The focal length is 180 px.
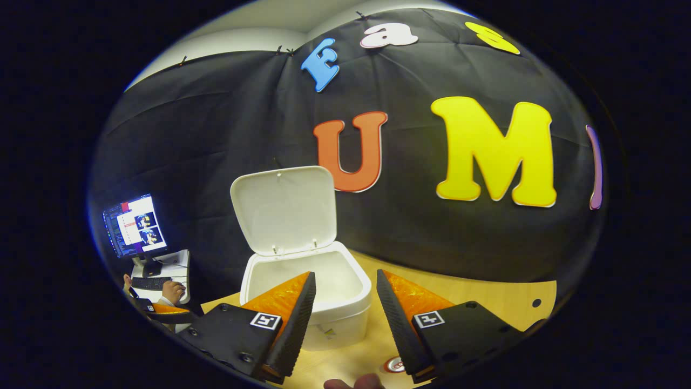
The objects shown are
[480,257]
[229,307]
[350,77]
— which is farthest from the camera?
[350,77]

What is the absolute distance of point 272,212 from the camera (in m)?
0.306

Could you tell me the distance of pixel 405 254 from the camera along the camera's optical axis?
0.548 metres

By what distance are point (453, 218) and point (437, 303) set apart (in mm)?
405

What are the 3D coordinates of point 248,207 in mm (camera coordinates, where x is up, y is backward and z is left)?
(-16, -282, 182)

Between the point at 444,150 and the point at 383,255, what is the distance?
1.509 ft

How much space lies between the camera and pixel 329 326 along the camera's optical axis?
0.208 m

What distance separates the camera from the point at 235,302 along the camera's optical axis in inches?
16.23

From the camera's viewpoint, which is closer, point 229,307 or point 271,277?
point 229,307

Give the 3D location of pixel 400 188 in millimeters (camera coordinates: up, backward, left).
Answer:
(39, -488, -157)

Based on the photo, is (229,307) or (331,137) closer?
(229,307)

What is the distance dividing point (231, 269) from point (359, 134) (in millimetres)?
1067

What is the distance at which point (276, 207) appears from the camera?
1.000 ft

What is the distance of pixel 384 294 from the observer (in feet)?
0.357

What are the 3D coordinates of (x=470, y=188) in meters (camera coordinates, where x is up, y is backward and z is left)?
(0.033, -0.356, -0.314)

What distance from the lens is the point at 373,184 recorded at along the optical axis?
54.6cm

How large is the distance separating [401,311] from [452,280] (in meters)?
0.586

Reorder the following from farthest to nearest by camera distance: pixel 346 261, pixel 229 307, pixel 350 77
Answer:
pixel 350 77
pixel 346 261
pixel 229 307

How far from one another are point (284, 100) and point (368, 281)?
3.257 ft

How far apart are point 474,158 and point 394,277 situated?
39.6 centimetres

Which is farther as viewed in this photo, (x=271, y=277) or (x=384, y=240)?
(x=384, y=240)

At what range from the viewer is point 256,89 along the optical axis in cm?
68.3

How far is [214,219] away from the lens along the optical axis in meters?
0.696
